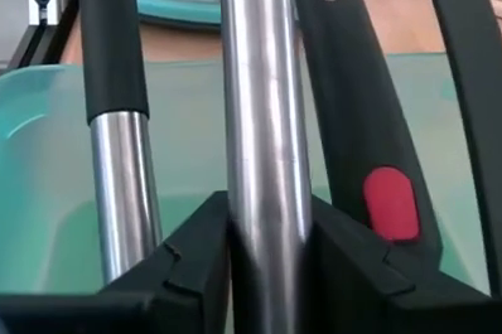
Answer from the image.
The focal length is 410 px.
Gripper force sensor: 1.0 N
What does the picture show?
A close-up of black and silver utensil-like handles over a translucent teal container, with black gripper fingers at the bottom around the middle silver one.
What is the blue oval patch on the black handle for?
The oval patch on the black handle is red, not blue, and its purpose isn't clear from the photo.
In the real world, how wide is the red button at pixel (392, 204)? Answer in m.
0.012 m
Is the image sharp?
It's fairly soft and slightly blurry, though the main shapes are clear.
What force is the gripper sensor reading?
The gripper force sensor reads 1.0 N.
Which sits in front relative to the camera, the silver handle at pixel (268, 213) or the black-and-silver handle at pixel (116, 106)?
the silver handle
